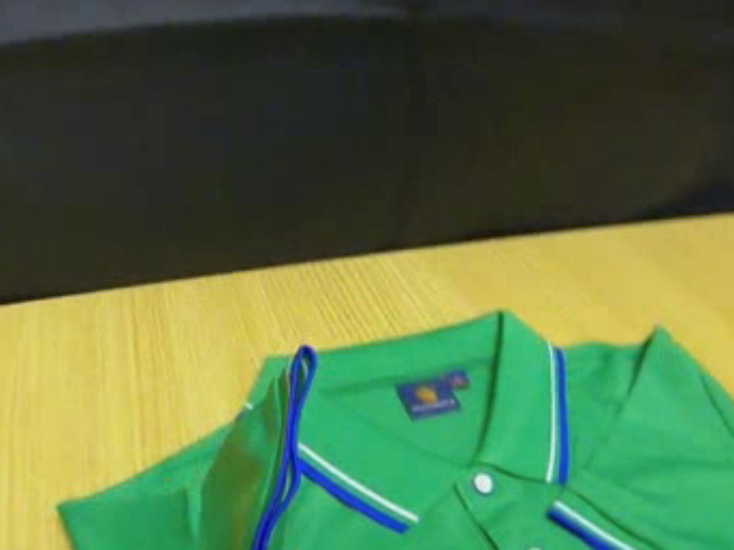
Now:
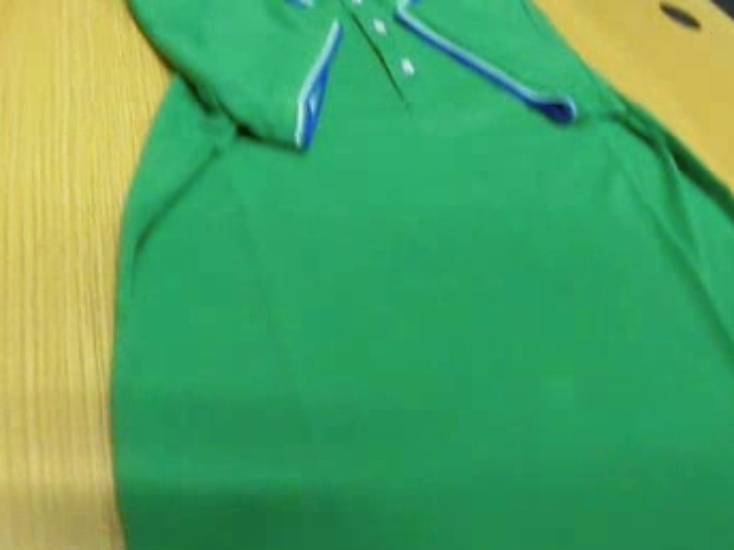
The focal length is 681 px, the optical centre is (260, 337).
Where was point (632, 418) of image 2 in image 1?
out of view
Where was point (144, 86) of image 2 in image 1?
out of view
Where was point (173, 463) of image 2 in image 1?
out of view
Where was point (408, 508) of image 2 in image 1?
out of view
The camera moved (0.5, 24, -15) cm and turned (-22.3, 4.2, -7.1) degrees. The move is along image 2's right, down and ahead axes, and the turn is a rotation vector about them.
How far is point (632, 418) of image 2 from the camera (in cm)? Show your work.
Same point in image 1: out of view, so can't triangulate
Depth by eye: about 24.6 cm
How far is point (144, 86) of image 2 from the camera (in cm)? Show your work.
Same point in image 1: out of view, so can't triangulate
Depth by eye: about 33.4 cm
